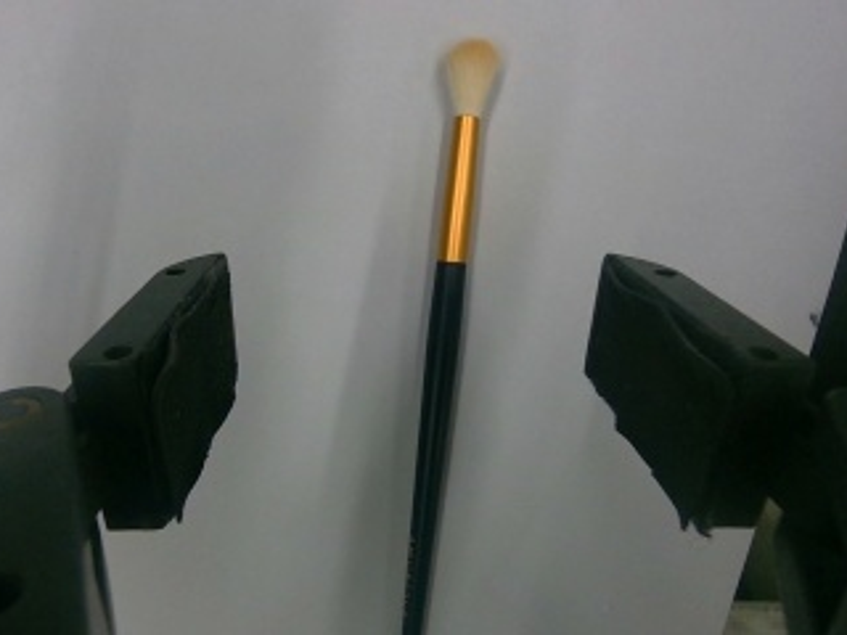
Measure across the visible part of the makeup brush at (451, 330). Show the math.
True span: about 13.7 cm
Opposite edges: (433, 561), (475, 42)
Apparent span = sqrt((475 - 433)^2 + (561 - 42)^2) = 521 px
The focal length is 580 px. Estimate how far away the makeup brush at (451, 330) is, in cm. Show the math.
Depth = focal length * true span / apparent span = 580 * 13.7 / 521 = 15.3 cm
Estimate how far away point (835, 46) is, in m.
0.142
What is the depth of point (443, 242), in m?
0.146
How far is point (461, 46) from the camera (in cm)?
14.3
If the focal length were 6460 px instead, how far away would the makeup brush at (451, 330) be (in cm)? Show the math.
Depth = focal length * true span / apparent span = 6460 * 13.7 / 521 = 169.9 cm
